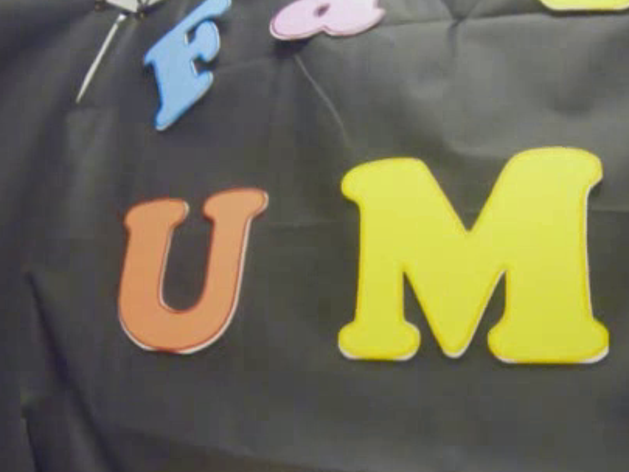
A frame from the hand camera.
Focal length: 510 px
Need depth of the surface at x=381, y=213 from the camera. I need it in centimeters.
Approximately 66.7 cm.

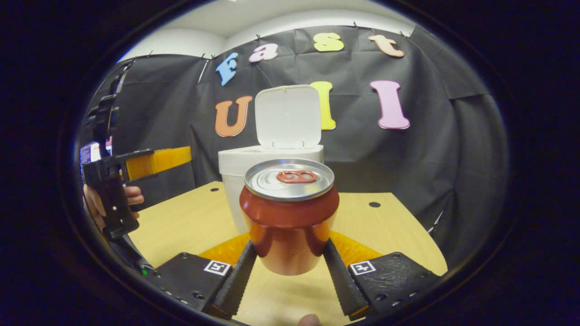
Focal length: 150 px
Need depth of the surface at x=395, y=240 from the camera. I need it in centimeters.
Approximately 29.8 cm.

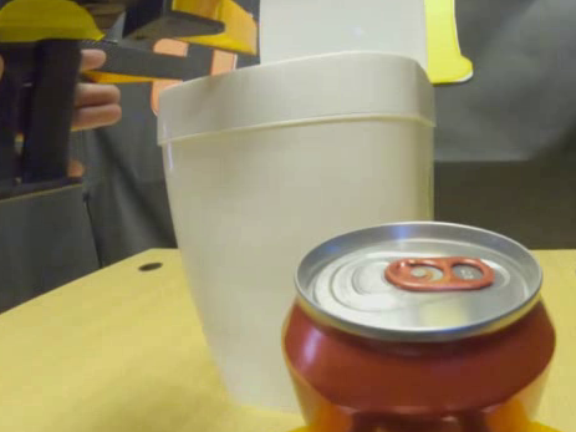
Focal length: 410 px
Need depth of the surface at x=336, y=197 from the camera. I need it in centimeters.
Approximately 25.1 cm.

